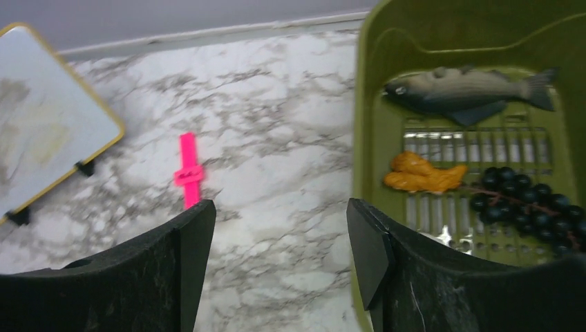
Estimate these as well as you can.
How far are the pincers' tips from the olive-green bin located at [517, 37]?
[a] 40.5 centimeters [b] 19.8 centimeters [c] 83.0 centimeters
a
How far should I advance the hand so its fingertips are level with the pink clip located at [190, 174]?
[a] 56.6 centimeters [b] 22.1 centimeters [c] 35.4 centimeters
b
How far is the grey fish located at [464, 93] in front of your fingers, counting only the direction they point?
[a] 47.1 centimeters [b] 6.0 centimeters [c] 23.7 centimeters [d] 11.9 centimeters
c
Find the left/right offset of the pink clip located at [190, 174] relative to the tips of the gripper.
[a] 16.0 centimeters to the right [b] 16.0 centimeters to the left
b
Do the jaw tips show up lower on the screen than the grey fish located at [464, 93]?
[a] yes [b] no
a
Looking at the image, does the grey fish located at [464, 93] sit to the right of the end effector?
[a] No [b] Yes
b
